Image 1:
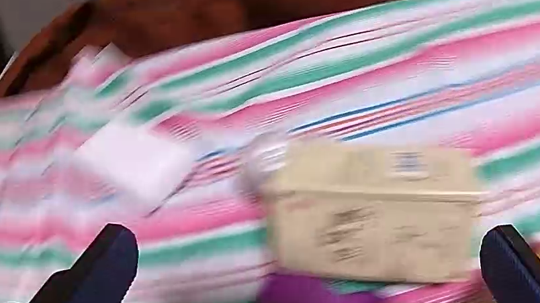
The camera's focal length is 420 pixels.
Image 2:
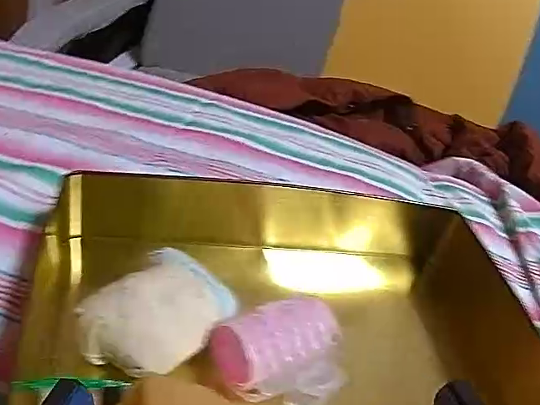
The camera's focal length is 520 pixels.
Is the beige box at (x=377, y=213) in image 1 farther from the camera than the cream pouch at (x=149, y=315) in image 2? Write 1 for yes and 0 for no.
0
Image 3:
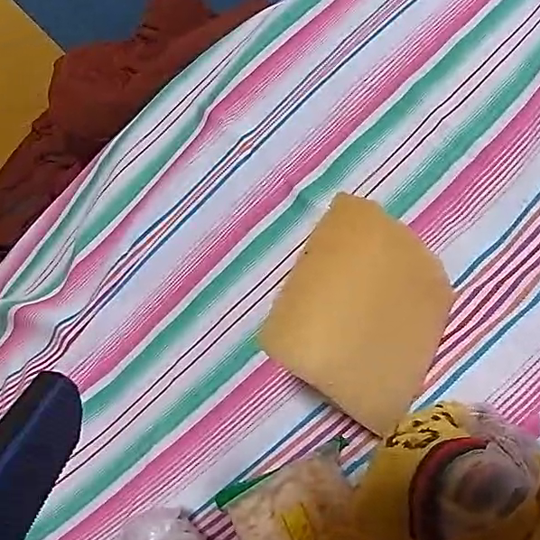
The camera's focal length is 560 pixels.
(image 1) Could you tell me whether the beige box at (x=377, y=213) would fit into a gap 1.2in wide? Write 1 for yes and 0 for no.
0
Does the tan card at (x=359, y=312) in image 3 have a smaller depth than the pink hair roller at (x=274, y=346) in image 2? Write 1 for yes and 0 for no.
1
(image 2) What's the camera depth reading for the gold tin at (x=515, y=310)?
Roughly 11.2in.
